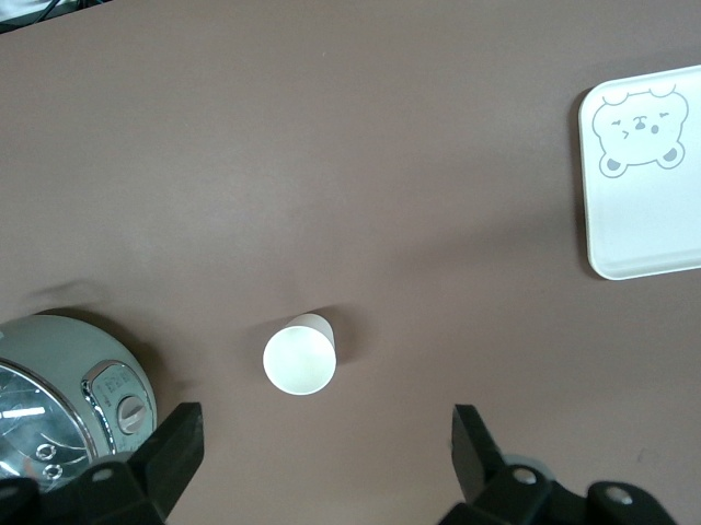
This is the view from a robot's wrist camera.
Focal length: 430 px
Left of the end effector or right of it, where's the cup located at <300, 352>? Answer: left
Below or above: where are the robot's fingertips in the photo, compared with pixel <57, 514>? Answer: above
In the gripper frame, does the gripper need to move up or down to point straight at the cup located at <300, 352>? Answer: down
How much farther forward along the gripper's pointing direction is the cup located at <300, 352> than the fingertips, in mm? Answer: 277 millimeters
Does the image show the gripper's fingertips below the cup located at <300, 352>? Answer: yes
